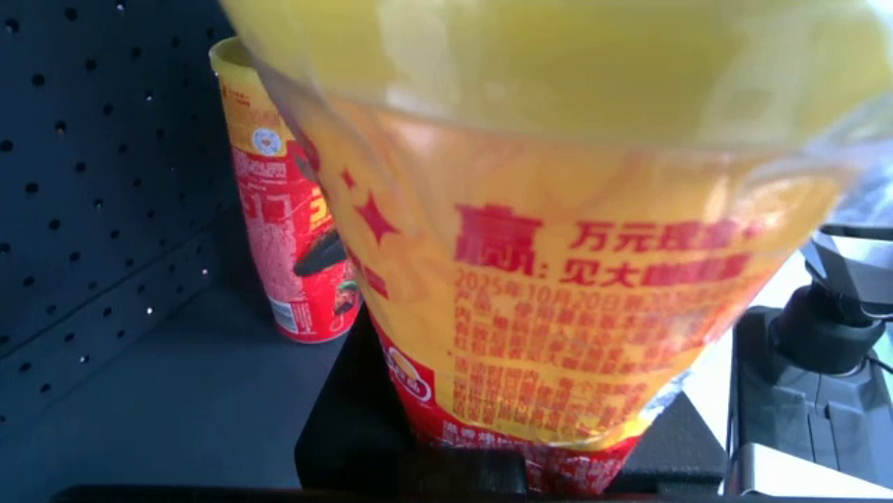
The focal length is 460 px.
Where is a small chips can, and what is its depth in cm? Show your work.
Pixel: (286, 239)
Endpoints: (223, 40), (328, 339)
Span in pixels = √((328 − 223)² + (339 − 40)²) = 317 px
Physical span ≈ 18.5 cm
Distance = focal length × physical span ÷ span in pixels = 460 × 18.5 ÷ 317 = 26.8 cm
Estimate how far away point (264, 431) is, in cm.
26.1
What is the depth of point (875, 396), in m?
0.427
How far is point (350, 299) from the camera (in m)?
0.306
